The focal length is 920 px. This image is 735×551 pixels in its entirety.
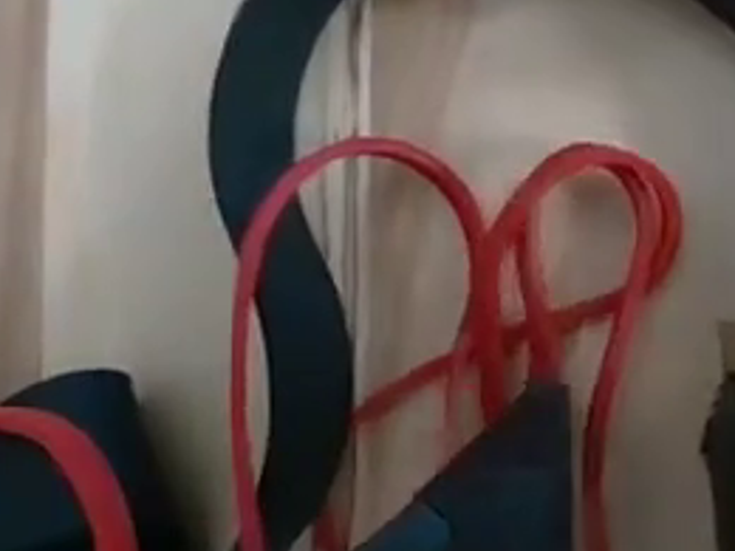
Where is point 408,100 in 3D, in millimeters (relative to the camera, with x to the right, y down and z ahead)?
(6, -22, 118)

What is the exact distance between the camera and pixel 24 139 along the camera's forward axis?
5.23 inches

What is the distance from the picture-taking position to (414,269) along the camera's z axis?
117 millimetres

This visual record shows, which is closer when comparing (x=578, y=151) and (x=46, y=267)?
(x=578, y=151)

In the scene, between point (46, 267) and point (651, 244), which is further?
point (46, 267)

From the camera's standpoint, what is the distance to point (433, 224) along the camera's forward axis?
0.116m

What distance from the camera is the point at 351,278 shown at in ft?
0.391

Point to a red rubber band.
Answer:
(549,289)

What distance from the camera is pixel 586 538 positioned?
109 millimetres

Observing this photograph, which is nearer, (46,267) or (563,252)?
(563,252)

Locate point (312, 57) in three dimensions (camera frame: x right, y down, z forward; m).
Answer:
(-0.006, -0.028, 0.121)

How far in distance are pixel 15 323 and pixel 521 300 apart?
0.220 feet

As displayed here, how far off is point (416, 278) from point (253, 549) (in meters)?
0.037

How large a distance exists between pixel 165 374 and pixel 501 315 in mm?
44

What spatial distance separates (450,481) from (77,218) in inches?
2.90

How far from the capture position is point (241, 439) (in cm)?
11.8

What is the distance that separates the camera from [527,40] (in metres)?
0.113

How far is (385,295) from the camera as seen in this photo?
11.8 cm
